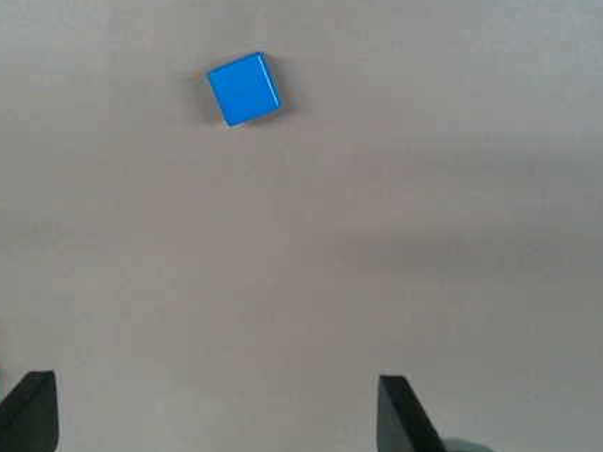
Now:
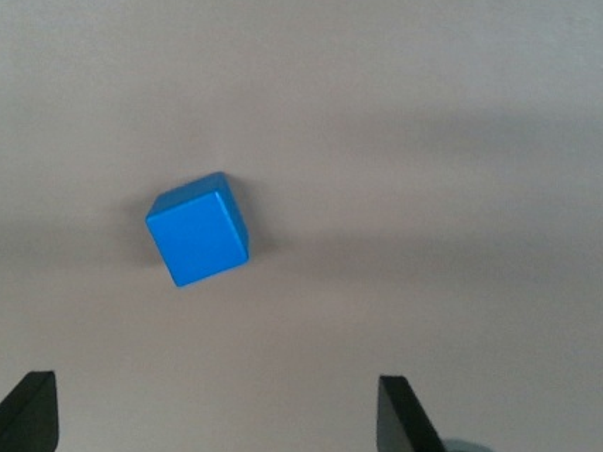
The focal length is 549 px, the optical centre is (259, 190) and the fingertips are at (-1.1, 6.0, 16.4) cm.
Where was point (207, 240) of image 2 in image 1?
[251, 90]
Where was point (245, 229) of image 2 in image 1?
[277, 90]
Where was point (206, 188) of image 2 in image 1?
[251, 55]
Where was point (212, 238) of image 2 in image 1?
[254, 89]
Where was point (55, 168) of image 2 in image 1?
[138, 47]
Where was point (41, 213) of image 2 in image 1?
[127, 81]
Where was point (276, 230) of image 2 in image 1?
[300, 100]
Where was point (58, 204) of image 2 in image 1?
[139, 74]
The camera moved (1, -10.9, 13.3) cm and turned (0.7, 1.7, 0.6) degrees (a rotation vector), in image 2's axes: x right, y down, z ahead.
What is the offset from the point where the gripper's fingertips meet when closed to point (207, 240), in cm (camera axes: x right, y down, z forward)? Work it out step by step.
Match in image 1: (251, 90)
Lens distortion: small
Without the rotation = (251, 90) rotated by (-0.7, -1.7, -0.6) degrees = (234, 97)
Shift in y = 97 - 240 = -143 px
Pixels from centre = 97 - 190 = -93 px
Depth = (focal length · move down - pixels from centre · move ahead) / shift = (549 · (-10.9) - (-93) · 13.3) / (-143) = (-5984.1 - (-1236.9)) / (-143) = -4747.2 / (-143) = 33.2 cm
Right of the camera = (x - centre x) · depth / focal length = (207 - 259) · 33.2 / 549 = -3.1 cm
Down from the camera = (y - centre y) · depth / focal length = (240 - 190) · 33.2 / 549 = 3.0 cm
Offset = (right, down, depth) - fingertips = (-3.1, 3.0, 33.2) - (-1.1, 6.0, 16.4) = (-2.0, -3.0, 16.8) cm
Between the fingers? no
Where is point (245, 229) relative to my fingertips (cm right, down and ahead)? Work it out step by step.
Match in image 1: (277, 90)
Lens distortion: small
Without the rotation = (277, 90) rotated by (-0.7, -1.7, -0.6) degrees = (260, 97)
Shift in y = 97 - 229 = -132 px
Pixels from centre = 97 - 190 = -93 px
Depth = (focal length · move down - pixels from centre · move ahead) / shift = (549 · (-10.9) - (-93) · 13.3) / (-132) = (-5984.1 - (-1236.9)) / (-132) = -4747.2 / (-132) = 36.0 cm
Right of the camera = (x - centre x) · depth / focal length = (245 - 259) · 36.0 / 549 = -0.9 cm
Down from the camera = (y - centre y) · depth / focal length = (229 - 190) · 36.0 / 549 = 2.6 cm
Offset = (right, down, depth) - fingertips = (-0.9, 2.6, 36.0) - (-1.1, 6.0, 16.4) = (0.2, -3.4, 19.6) cm
Between the fingers? no
